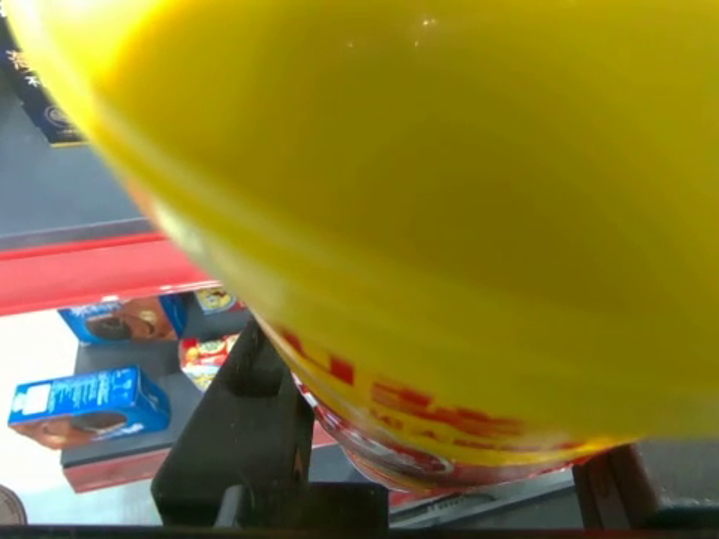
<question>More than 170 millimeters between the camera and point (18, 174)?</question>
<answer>Yes</answer>
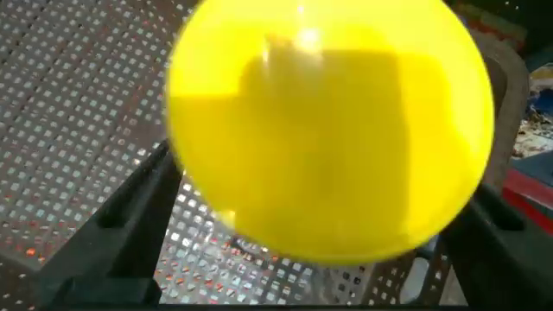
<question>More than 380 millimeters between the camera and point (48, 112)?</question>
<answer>No</answer>
